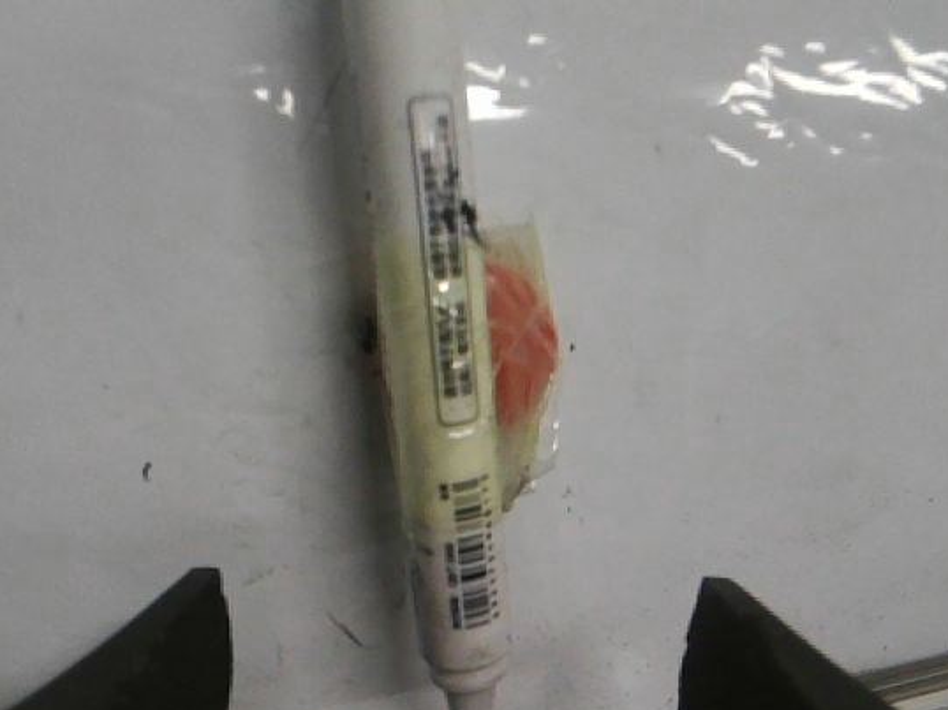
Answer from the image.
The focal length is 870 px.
Aligning the claw with the pen at (x=444, y=351) in the end effector's frame takes 0.002 m to the left and 0.034 m up.
The along-axis distance from the fingertips to the pen at (x=444, y=351) works out to 0.019 m.
